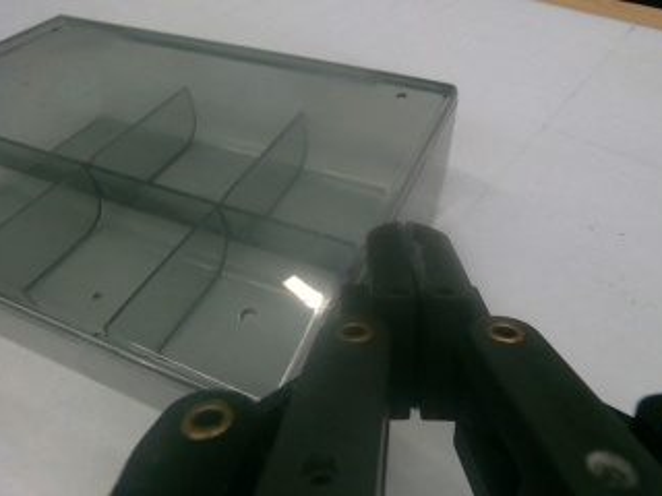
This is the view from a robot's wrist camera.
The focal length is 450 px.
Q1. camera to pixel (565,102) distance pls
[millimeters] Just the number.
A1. 229

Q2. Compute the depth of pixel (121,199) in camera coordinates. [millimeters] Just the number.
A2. 190

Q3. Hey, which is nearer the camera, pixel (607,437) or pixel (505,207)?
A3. pixel (607,437)

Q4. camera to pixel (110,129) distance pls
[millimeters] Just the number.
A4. 232

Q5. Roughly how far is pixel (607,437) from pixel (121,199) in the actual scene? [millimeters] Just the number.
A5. 188

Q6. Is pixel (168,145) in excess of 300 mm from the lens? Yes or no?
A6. No

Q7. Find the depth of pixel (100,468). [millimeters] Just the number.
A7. 123

